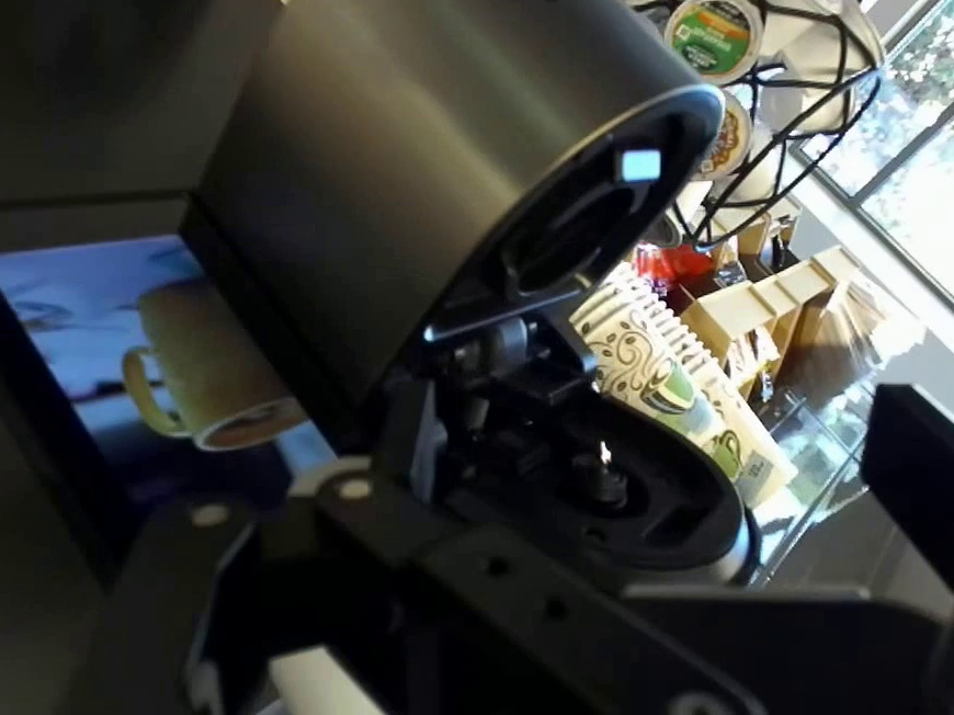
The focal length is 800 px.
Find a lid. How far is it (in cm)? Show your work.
Position in the image: (716, 25)
Endpoints: (684, 1), (752, 64)
Apparent span = √((752 − 684)² + (64 − 1)²) = 93 px
True span ≈ 4.8 cm
Depth = focal length × true span / apparent span = 800 × 4.8 / 93 = 41.3 cm
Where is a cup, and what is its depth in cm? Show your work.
Position in the image: (234, 400)
Endpoints: (140, 298), (245, 447)
Apparent span = √((245 − 140)² + (447 − 298)²) = 182 px
True span ≈ 4.9 cm
Depth = focal length × true span / apparent span = 800 × 4.9 / 182 = 21.5 cm
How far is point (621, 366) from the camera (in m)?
0.578
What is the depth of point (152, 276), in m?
0.215
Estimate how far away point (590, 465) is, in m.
0.260
